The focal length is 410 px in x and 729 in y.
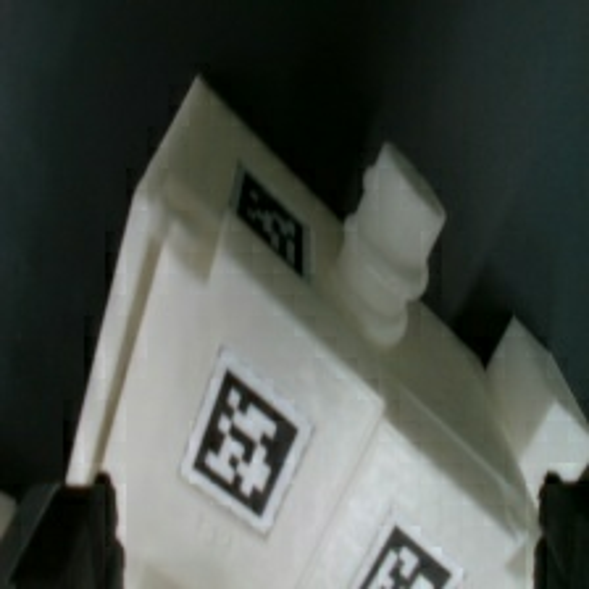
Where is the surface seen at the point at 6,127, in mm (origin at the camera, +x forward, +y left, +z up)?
(140, 99, 31)

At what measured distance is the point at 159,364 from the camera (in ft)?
0.317

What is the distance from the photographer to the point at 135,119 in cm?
13.9

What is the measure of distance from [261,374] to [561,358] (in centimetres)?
13.1

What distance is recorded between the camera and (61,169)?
144 millimetres

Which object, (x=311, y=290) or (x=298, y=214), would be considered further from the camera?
(x=298, y=214)

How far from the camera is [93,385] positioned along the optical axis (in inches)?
3.95

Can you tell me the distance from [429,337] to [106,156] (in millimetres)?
116

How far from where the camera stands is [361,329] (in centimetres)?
11.0

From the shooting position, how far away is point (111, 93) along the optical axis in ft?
0.450

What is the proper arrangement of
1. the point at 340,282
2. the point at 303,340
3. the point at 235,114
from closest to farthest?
the point at 303,340, the point at 340,282, the point at 235,114

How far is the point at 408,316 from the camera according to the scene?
0.139 meters

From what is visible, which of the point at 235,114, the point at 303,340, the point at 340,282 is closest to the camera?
the point at 303,340

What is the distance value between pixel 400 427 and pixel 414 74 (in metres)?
0.068

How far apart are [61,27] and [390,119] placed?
10.7cm

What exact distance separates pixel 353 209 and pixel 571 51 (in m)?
0.074

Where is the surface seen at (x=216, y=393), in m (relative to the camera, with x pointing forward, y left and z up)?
(0.098, 0.019, -0.014)

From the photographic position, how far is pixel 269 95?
5.40 inches

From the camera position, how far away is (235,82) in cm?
13.6

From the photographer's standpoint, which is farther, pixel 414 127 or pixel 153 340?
pixel 414 127

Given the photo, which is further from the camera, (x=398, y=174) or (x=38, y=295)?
(x=38, y=295)

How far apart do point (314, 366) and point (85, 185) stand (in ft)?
0.320

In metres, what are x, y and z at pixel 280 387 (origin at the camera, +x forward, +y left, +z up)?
(0.097, 0.004, -0.013)
